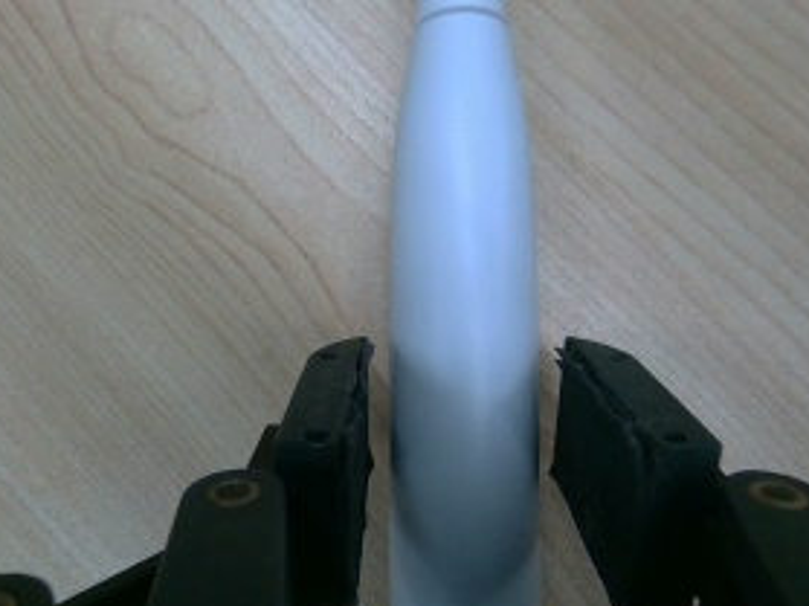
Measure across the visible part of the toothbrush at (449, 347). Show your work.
Actual size ≈ 2.1 cm
Edges: (392, 347), (537, 347)
Apparent size = 537 − 392 = 145 px
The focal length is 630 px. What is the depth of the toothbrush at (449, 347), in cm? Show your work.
Depth = focal length × actual size / apparent size = 630 × 2.1 / 145 = 9.1 cm
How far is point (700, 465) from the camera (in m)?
0.069
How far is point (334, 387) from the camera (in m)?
0.082
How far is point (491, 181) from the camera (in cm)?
9.4
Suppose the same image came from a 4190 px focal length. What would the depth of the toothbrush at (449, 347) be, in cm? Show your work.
Depth = focal length × actual size / apparent size = 4190 × 2.1 / 145 = 60.7 cm
